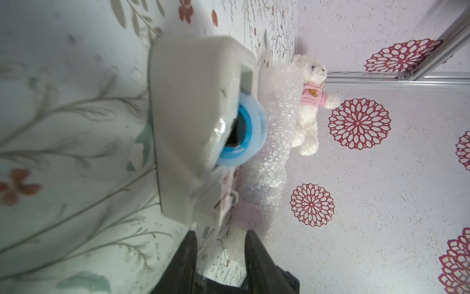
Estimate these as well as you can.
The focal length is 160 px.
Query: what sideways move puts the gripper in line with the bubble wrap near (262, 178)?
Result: Right 5.6 centimeters
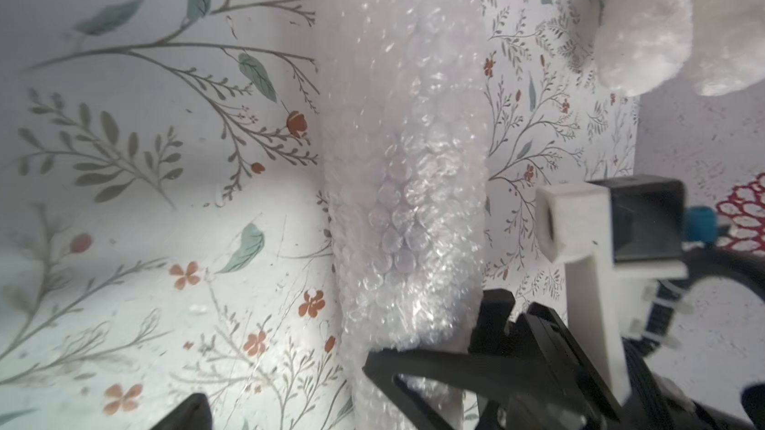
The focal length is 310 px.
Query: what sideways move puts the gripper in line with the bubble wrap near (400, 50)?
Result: Right 1.5 centimeters
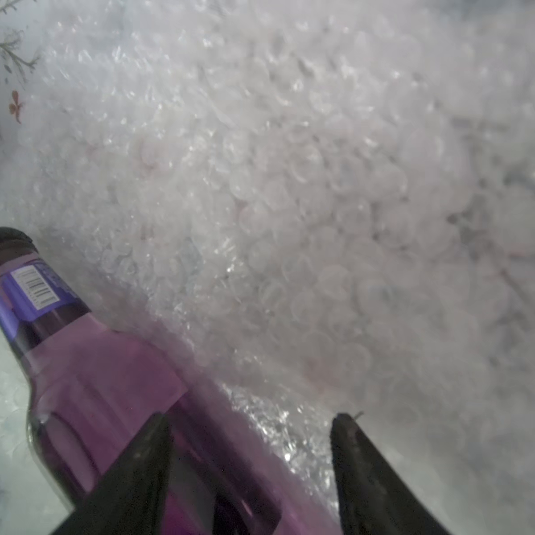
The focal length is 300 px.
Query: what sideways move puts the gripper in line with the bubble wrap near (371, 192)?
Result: Right 3.5 centimeters
